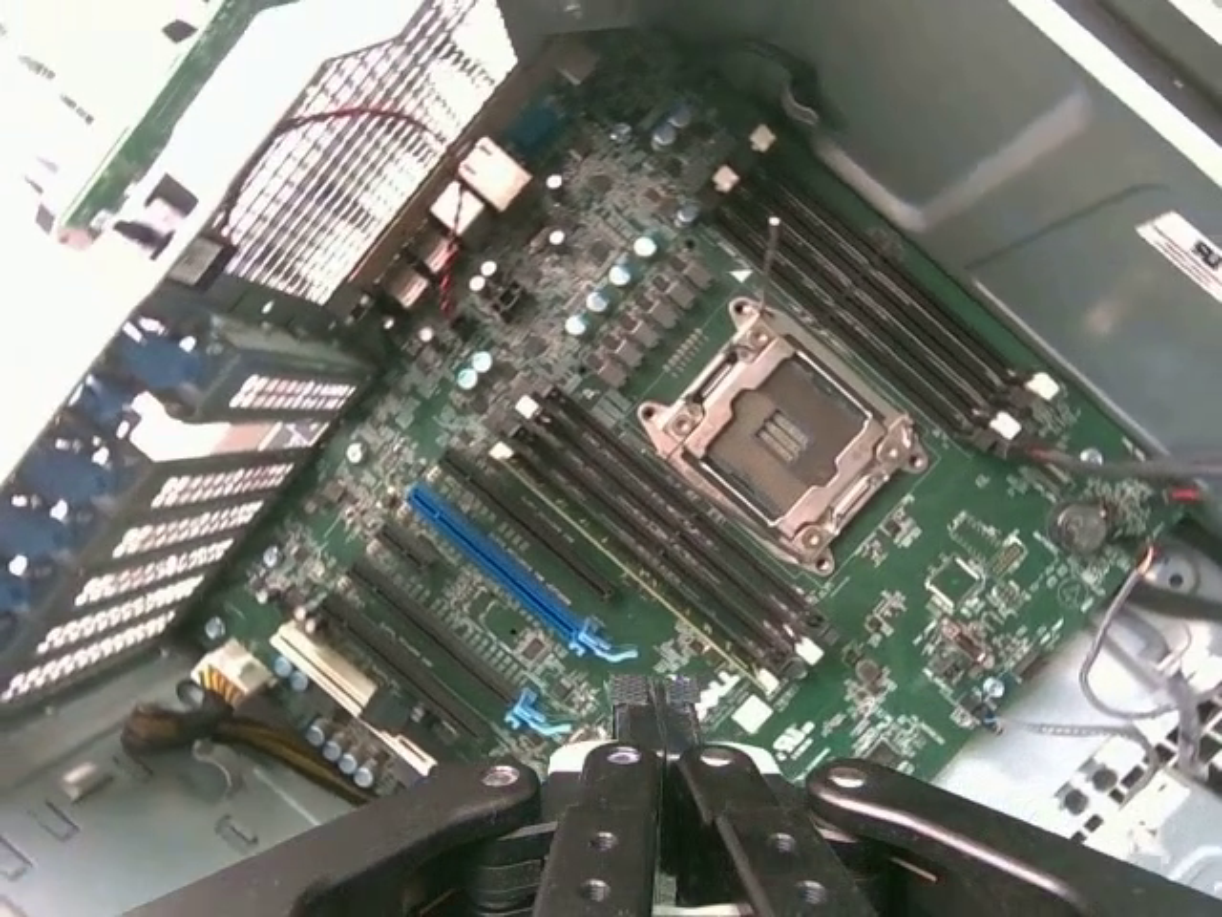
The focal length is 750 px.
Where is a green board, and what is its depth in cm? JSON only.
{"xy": [948, 562], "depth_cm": 31.0}
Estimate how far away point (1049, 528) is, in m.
0.306
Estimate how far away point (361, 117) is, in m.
0.216
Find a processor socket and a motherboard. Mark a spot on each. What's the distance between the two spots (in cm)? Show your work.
Processor socket: pixel (778, 430), depth: about 30.8 cm
Motherboard: pixel (684, 428), depth: about 30.6 cm
Gap across the image: about 3.9 cm
Depth gap = 30.8 - 30.6 = 0.2 cm
Straight-line distance = sqrt(gap across the image^2 + depth gap^2) = sqrt(3.9^2 + 0.2^2) = 3.9 cm
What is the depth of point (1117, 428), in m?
0.304
